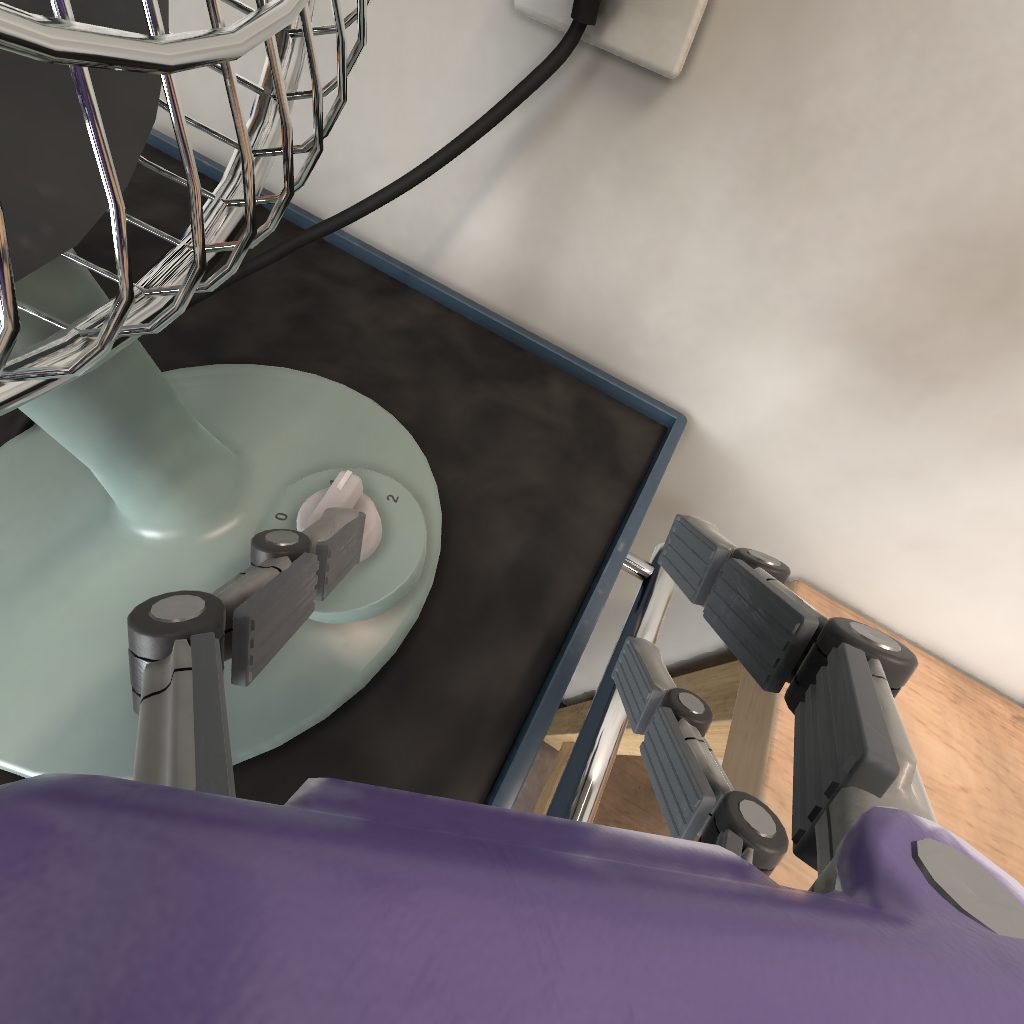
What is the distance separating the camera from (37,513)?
16.2cm

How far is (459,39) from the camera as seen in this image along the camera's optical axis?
0.21m

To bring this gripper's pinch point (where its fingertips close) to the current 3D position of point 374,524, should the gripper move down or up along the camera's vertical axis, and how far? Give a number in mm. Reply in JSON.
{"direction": "up", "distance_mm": 20}

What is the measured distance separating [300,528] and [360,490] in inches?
1.04

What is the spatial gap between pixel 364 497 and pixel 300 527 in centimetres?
2.6

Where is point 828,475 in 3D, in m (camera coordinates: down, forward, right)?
(-0.025, 0.276, 0.217)

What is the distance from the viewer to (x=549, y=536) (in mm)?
234

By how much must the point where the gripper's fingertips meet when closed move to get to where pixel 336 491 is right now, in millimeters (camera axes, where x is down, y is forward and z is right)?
(-33, 8, -65)

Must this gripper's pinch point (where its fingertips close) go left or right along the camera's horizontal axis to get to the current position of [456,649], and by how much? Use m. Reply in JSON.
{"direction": "left", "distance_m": 0.024}

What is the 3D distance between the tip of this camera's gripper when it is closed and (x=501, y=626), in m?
0.07

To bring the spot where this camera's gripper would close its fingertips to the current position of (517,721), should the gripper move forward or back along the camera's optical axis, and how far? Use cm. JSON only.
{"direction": "forward", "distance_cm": 3.8}

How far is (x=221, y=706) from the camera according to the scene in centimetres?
6.4

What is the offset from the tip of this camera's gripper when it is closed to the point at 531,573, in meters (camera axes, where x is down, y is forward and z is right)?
(0.009, 0.075, 0.013)

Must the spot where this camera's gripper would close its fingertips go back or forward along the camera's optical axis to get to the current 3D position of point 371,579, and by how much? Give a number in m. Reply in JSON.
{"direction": "forward", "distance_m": 0.021}

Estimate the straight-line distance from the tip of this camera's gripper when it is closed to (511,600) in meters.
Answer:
0.07

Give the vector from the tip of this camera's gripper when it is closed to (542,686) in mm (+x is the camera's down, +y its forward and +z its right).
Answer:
(59, 49, 17)

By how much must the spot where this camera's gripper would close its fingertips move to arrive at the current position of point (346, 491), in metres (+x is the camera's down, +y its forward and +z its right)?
(-0.033, 0.009, -0.061)

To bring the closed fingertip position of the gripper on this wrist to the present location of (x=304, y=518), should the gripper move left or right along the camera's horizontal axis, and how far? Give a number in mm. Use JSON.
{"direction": "left", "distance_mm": 79}

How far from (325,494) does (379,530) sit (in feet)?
0.09

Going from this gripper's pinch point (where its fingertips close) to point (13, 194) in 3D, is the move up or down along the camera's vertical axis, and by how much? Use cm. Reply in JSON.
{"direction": "up", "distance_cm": 7.0}
